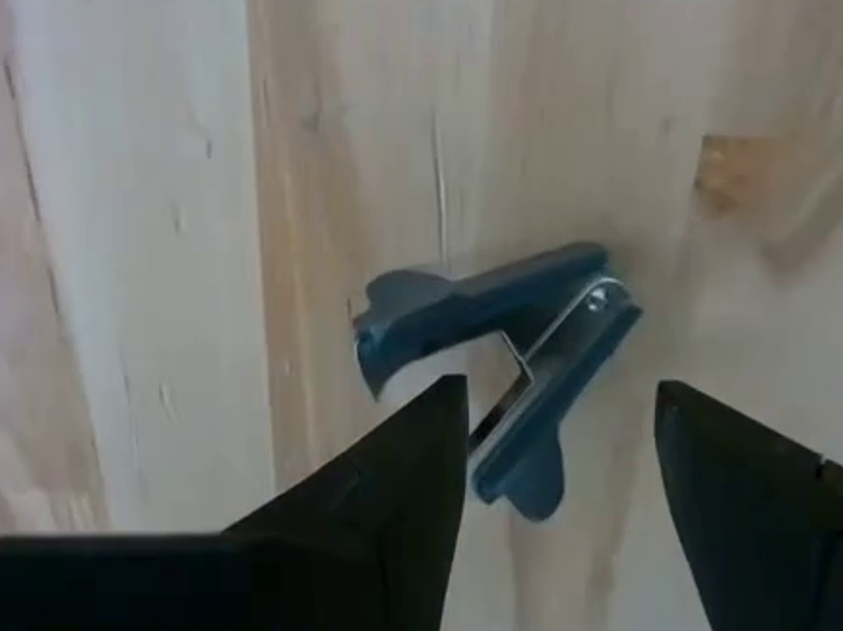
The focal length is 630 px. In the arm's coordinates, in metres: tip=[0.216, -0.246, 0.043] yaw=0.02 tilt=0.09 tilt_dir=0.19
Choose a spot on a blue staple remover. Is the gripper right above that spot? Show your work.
Blue staple remover: pixel (557, 395)
Going straight down, the gripper lands at: (542, 344)
Offset right in the picture ≈ 0.003 m
Offset up in the picture ≈ -0.010 m
Picture right, in the arm's axes = (cos(yaw), sin(yaw)) = (cos(0.02), sin(0.02)) = (1.000, 0.020)
Picture up, in the arm's axes = (-sin(yaw), cos(yaw)) = (-0.020, 1.000)
Move = offset right × picture right + offset up × picture up = 0.003 × (1.000, 0.020) + (-0.010) × (-0.020, 1.000) = (0.003, -0.010) m
Goal = tip + move = (0.216, -0.246) + (0.003, -0.010) = (0.219, -0.256) m
Length of the move = √(0.003² + (-0.010)²) = 0.010 m
Lined up (within 0.02 m)? 0.010 < 0.02, so yes
